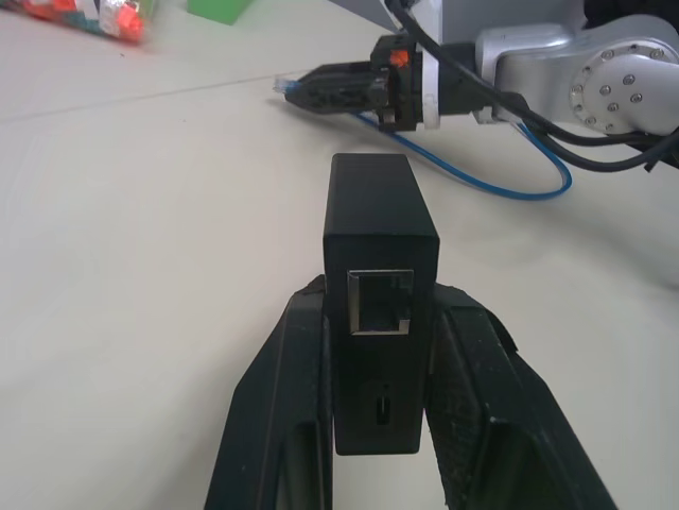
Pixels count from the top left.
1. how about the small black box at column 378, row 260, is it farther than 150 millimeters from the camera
no
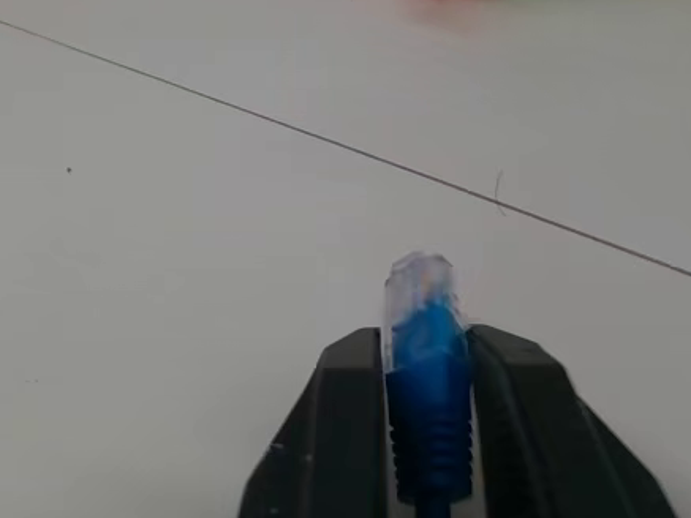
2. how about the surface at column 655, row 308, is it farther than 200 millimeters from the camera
no
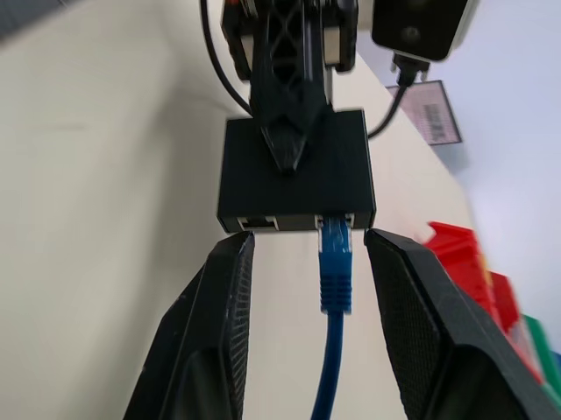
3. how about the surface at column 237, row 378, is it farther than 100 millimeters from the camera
no
